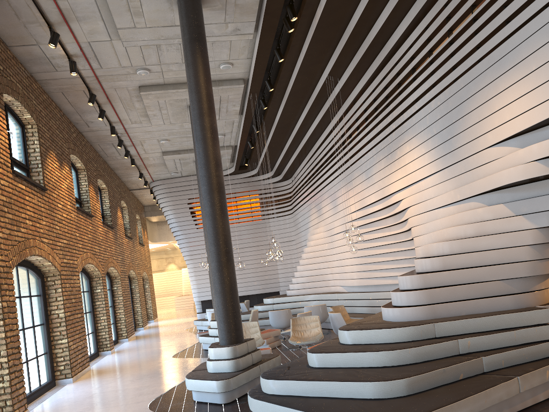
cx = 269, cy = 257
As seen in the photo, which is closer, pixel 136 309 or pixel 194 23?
pixel 194 23

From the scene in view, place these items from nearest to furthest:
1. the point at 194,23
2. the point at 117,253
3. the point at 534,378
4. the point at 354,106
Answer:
the point at 534,378
the point at 194,23
the point at 354,106
the point at 117,253

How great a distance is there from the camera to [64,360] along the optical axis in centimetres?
950

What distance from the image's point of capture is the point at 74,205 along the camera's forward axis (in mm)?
11402

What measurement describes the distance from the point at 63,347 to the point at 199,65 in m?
6.12

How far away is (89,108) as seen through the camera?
446 inches

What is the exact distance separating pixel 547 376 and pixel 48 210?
8792 millimetres

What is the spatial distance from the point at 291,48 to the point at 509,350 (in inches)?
270

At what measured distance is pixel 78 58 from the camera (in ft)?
29.2

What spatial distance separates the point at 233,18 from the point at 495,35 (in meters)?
4.26

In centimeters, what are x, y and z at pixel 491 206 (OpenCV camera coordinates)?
(274, -63, 582)

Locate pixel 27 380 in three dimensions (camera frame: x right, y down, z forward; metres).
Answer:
(-4.20, 2.15, 8.23)

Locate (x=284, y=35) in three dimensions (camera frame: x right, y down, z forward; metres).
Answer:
(0.30, -4.17, 8.91)

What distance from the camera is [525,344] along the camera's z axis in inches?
204

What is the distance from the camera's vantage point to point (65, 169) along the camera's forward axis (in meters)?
10.9

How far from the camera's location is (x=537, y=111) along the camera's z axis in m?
4.95

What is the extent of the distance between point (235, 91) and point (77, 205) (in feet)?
17.3

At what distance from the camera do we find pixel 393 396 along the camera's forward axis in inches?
173

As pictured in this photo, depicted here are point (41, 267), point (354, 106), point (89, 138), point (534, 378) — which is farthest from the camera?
point (89, 138)

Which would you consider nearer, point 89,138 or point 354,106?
point 354,106

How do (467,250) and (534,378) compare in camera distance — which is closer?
(534,378)

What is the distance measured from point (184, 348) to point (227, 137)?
6817mm

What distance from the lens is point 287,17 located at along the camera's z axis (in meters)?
8.01
